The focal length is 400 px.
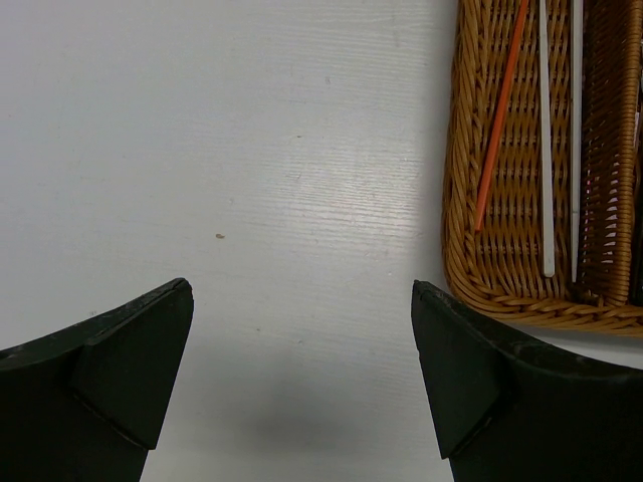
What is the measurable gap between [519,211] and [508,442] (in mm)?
251

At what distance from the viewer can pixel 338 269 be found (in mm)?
305

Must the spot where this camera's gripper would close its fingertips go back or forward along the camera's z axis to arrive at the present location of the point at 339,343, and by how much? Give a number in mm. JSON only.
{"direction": "forward", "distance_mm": 151}

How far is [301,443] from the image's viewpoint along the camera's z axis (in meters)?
0.30

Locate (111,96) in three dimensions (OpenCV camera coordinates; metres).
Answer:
(-0.171, -0.125, 0.330)

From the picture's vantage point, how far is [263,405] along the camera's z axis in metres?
0.30

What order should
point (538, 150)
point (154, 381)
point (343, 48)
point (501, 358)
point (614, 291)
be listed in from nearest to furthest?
point (501, 358) < point (154, 381) < point (614, 291) < point (538, 150) < point (343, 48)

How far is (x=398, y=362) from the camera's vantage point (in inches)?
11.68

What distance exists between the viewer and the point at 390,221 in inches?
12.02

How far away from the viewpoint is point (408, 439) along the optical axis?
29.2 cm

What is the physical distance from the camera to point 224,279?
311 mm

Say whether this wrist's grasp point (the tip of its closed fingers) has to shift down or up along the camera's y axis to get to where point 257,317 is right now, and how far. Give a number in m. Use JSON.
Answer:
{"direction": "down", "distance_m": 0.040}

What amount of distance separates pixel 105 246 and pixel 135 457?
254 millimetres

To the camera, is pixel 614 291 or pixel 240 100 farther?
pixel 240 100

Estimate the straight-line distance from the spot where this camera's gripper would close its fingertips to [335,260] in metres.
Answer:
0.16

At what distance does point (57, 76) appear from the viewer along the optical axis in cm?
33.5

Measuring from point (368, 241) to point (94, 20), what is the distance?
0.988ft

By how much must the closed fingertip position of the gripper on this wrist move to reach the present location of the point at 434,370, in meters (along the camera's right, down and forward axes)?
(0.042, 0.022, -0.029)

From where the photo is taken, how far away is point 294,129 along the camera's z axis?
1.038ft

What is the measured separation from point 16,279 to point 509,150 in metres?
0.41

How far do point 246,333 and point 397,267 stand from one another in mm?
127

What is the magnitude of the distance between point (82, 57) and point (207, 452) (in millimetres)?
343

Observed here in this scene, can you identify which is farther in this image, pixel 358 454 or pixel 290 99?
pixel 290 99

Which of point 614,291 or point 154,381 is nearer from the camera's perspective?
point 154,381

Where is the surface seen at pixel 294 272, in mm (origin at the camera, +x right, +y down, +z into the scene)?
(-15, 22, 307)

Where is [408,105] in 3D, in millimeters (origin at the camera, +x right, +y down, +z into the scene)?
(75, -110, 311)

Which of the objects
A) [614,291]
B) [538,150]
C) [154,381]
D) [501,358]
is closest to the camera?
[501,358]
